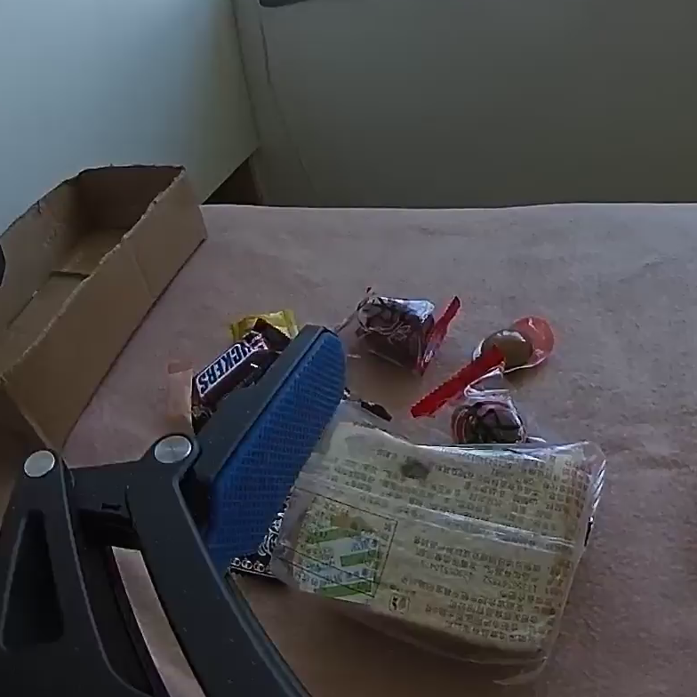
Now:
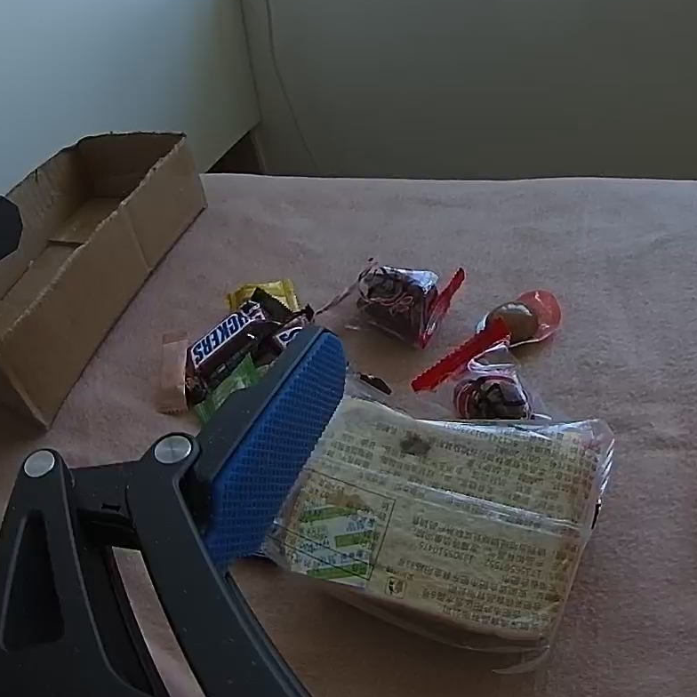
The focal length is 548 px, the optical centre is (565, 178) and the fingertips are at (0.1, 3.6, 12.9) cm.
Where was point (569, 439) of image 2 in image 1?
[561, 461]
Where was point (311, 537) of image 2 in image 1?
[318, 557]
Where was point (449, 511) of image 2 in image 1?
[448, 531]
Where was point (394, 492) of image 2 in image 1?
[395, 513]
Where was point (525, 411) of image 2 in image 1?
[520, 434]
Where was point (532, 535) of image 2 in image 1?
[527, 552]
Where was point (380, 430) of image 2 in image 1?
[382, 456]
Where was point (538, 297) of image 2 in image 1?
[531, 323]
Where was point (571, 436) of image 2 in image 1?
[563, 458]
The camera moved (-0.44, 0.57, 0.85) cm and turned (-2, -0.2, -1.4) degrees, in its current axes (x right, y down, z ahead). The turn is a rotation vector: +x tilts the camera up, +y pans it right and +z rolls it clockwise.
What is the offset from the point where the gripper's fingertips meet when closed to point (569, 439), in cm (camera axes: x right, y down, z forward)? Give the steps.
Same point in image 1: (561, 461)
Lens distortion: too large to triangulate
Depth ≈ 17.9 cm
Right of the camera ≈ 0.1 cm
Down from the camera ≈ 9.3 cm
From the fingertips = (right, down, depth) - fingertips = (0.1, 9.3, 17.9) - (0.1, 3.6, 12.9) = (0.0, 5.7, 5.0) cm
Between the fingers? no
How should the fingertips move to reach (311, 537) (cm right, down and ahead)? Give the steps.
Same point in image 1: (318, 557)
Lens distortion: too large to triangulate
Depth ≈ 13.6 cm
Right of the camera ≈ -8.3 cm
Down from the camera ≈ 11.7 cm
From the fingertips = (right, down, depth) - fingertips = (-8.3, 11.7, 13.6) - (0.1, 3.6, 12.9) = (-8.4, 8.1, 0.7) cm
Between the fingers? no
